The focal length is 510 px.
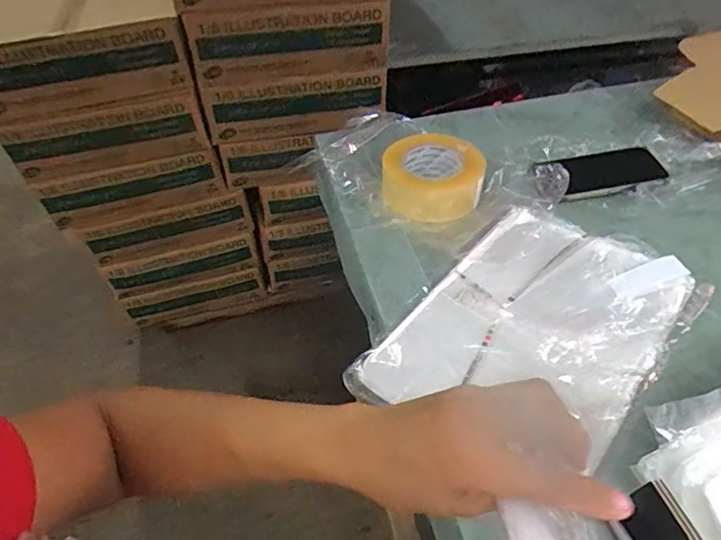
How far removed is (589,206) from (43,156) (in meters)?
1.241

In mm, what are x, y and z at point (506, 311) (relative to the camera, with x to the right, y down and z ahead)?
(159, 45, 550)

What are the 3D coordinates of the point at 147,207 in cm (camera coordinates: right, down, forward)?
(-55.9, -16.3, 134.2)

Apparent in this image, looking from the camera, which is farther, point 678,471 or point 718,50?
point 718,50

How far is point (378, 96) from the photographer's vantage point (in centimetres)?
122.4

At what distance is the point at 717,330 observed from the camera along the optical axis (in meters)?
0.522

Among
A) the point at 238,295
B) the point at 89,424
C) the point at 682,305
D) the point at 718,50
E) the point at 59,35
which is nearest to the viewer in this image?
the point at 89,424

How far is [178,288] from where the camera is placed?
60.98 inches

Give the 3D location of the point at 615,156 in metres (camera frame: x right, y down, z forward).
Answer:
(0.361, -0.161, 0.718)

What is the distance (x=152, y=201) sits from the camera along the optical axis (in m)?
1.332

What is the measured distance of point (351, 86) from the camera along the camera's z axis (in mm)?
1174

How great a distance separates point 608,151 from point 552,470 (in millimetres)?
625

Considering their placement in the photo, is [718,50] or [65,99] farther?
[65,99]

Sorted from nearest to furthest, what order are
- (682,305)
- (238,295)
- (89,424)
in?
(89,424), (682,305), (238,295)

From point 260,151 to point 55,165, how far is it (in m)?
0.493

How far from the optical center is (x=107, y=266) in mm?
1464

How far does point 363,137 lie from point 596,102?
401 mm

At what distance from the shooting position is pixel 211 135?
4.037 ft

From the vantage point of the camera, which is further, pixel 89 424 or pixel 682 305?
pixel 682 305

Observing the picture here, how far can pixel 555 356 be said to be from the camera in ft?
1.543

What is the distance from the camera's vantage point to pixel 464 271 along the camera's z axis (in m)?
0.583

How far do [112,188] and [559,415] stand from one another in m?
1.309

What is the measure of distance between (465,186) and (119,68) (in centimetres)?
95.2
